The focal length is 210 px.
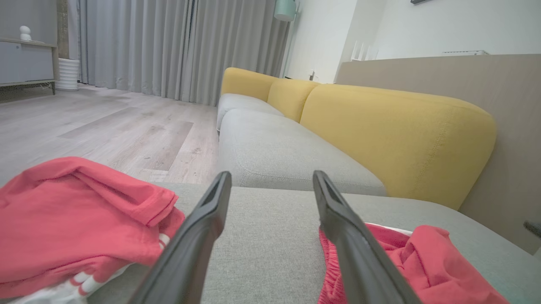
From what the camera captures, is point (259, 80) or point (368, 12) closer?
point (368, 12)

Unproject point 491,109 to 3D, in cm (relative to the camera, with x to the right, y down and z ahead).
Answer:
(84.2, -19.7, 74.3)

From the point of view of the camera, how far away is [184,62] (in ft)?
10.218

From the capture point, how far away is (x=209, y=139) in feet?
5.828

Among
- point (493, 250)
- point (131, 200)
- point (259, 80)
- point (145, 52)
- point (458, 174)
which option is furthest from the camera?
point (145, 52)

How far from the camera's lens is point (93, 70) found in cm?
285.0

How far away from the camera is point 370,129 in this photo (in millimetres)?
912

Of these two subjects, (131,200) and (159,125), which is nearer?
(131,200)

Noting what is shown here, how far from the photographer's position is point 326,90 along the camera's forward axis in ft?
4.577

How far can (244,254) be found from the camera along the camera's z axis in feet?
0.789

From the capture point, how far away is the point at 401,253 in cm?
22.5

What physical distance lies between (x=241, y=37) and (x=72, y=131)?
2.657 m

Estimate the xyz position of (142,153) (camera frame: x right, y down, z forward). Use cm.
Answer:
(-78.8, -4.7, 126.2)

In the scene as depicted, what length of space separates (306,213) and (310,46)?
8.224ft

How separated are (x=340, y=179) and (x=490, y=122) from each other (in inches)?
21.98

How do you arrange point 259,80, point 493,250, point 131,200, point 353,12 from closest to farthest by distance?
point 131,200, point 493,250, point 353,12, point 259,80

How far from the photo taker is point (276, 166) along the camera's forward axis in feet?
2.054

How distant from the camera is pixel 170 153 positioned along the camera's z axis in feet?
4.432

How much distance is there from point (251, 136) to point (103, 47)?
333.8 centimetres

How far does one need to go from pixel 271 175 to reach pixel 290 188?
6.7cm

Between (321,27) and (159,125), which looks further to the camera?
(321,27)

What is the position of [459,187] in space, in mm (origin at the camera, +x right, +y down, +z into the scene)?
(686, 94, 725)

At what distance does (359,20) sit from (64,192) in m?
2.121
